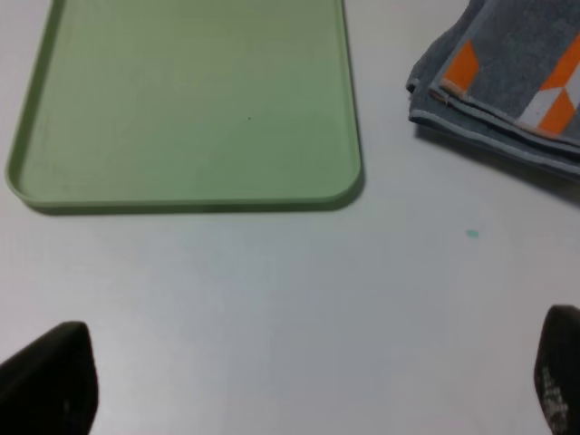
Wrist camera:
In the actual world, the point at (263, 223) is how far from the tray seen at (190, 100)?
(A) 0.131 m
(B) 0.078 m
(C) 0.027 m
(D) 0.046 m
(A) 0.131 m
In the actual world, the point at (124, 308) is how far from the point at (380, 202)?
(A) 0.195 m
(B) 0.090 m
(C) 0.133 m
(A) 0.195 m
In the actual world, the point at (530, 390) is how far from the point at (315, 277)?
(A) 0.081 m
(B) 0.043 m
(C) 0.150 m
(C) 0.150 m
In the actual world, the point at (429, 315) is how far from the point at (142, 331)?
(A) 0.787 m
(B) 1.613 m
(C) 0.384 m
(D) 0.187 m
(D) 0.187 m
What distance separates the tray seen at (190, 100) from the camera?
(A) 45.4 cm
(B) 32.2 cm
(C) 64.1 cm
(A) 45.4 cm
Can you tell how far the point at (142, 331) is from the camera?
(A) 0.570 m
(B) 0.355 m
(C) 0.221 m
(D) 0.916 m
(B) 0.355 m
